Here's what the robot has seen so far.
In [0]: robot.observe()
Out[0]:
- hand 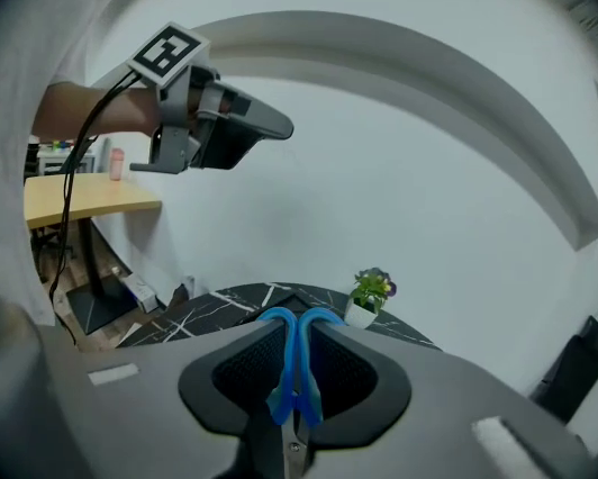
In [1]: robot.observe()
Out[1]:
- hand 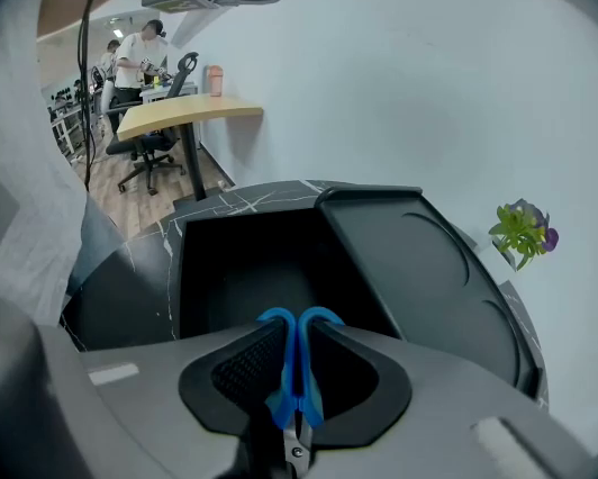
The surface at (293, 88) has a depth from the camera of 51.7 cm.
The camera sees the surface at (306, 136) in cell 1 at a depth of 58.6 cm.
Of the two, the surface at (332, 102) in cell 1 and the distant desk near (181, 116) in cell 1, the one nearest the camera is the surface at (332, 102) in cell 1.
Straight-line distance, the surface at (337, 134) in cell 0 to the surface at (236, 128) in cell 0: 38.3 cm.
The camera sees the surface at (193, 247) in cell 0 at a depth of 71.5 cm.
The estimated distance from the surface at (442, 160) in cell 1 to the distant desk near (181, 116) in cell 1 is 98.3 cm.
